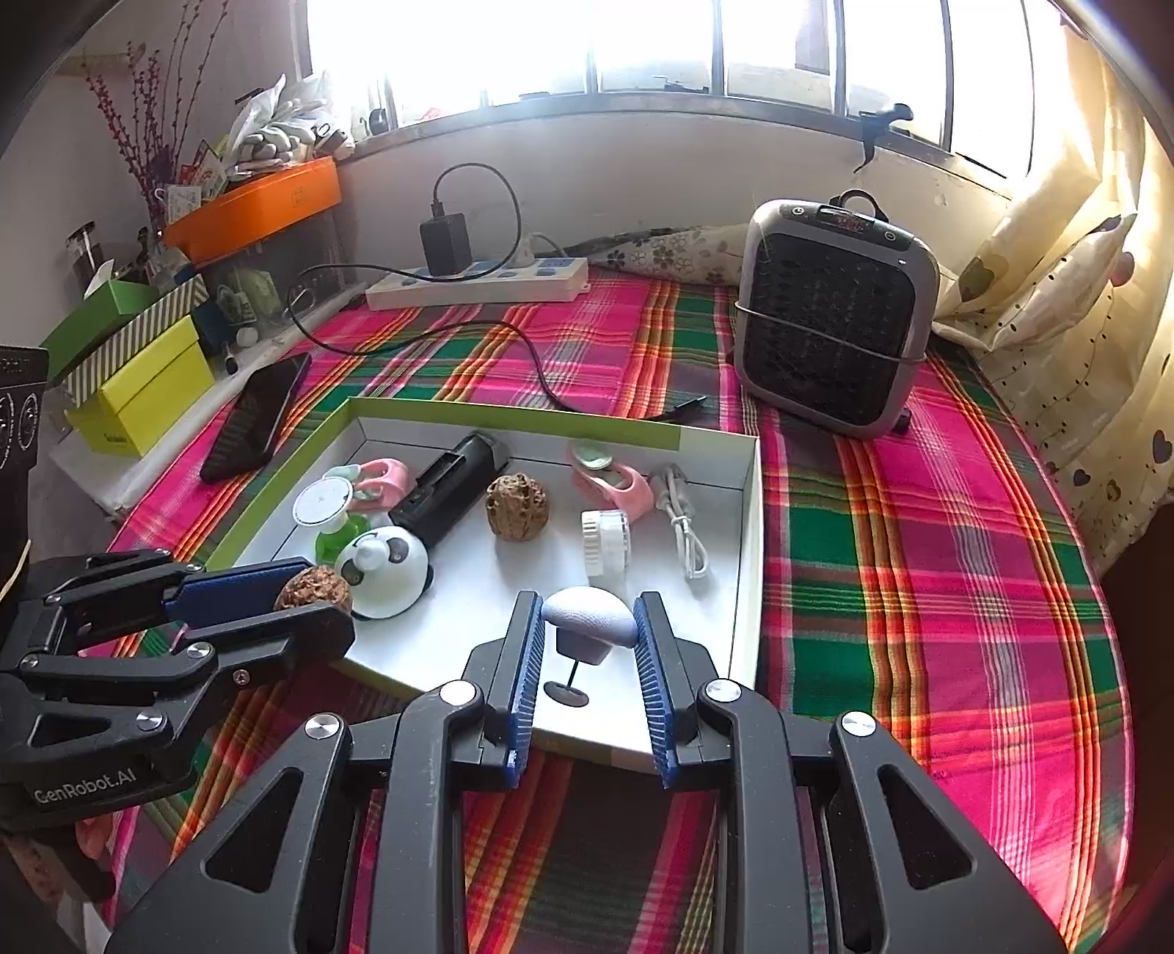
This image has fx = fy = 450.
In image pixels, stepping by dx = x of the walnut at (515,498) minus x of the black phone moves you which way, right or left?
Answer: right
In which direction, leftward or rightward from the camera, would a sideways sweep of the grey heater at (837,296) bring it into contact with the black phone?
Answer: leftward
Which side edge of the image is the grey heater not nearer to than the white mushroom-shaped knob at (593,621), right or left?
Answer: left
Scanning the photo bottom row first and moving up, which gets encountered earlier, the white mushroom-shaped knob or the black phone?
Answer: the white mushroom-shaped knob
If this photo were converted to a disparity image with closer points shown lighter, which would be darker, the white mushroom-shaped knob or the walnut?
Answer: the walnut
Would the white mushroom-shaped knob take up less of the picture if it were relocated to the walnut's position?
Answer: yes
